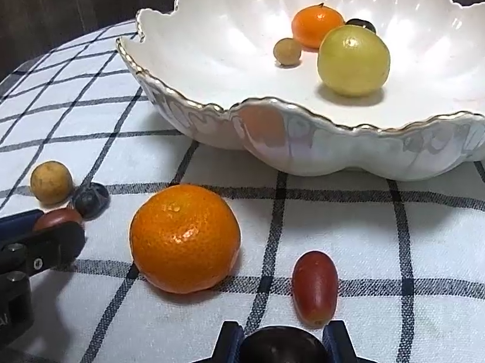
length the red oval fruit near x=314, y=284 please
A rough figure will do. Lengthwise, the red oval fruit near x=314, y=284 comes in at around 3 cm.
